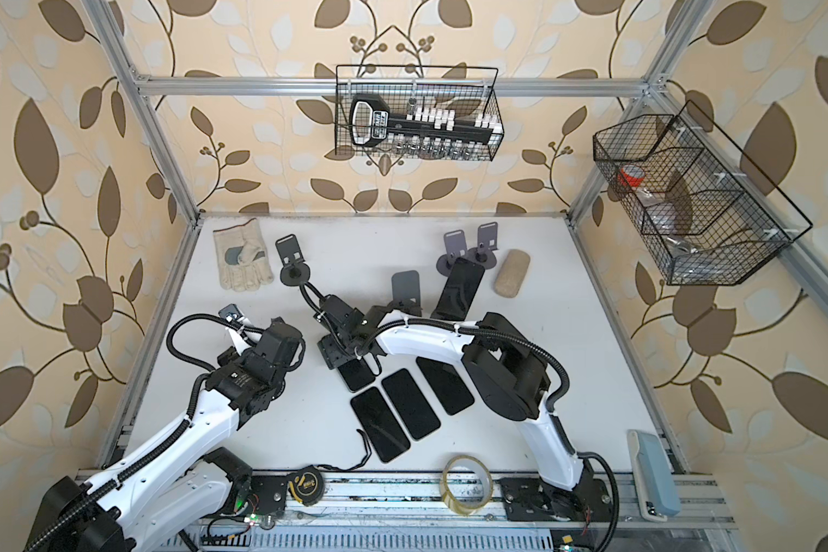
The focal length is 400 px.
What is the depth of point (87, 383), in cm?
81.2
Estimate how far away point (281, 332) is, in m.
0.638
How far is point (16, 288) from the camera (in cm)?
63.9
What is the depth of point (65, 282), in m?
0.748
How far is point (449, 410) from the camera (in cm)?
85.7
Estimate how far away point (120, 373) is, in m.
0.905
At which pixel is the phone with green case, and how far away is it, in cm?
(401, 387), 88.9 cm
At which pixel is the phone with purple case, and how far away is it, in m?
(380, 425), 1.048 m
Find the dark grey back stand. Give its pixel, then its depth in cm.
(295, 271), 109.7 cm
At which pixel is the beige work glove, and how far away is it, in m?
(241, 250), 1.127 m
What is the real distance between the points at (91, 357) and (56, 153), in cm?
40.5
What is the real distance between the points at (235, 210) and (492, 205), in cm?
80.0
